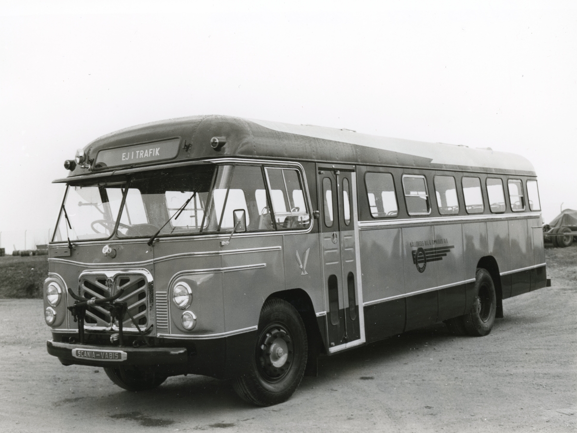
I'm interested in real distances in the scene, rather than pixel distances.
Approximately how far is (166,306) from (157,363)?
56 cm

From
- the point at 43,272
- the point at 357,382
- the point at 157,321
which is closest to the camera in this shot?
the point at 157,321

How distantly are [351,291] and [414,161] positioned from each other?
2.81 meters

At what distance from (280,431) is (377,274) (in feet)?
11.2

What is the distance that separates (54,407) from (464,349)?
615 centimetres

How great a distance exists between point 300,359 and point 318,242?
1.42 meters

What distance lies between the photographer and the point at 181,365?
261 inches

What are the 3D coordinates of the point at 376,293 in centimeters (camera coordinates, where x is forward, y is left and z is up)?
(907, -121, -105)

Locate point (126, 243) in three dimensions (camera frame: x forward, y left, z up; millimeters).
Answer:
(7069, 1728, -288)

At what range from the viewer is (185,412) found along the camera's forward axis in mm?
7234

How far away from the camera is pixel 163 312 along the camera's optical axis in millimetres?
6710

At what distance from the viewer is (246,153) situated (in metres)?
7.12

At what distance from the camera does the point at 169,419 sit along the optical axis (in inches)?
273

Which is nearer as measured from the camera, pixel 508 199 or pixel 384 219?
pixel 384 219

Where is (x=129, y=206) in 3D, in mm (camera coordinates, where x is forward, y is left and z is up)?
(7335, 1766, 107)

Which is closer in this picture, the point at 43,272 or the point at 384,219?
the point at 384,219

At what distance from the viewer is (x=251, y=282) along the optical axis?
22.9 feet

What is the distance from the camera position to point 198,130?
7.09 metres

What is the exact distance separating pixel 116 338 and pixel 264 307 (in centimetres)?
159

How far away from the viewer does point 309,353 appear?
803cm

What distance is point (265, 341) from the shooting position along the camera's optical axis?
23.7ft

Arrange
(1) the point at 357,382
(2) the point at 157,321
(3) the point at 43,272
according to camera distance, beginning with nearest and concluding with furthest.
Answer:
(2) the point at 157,321
(1) the point at 357,382
(3) the point at 43,272
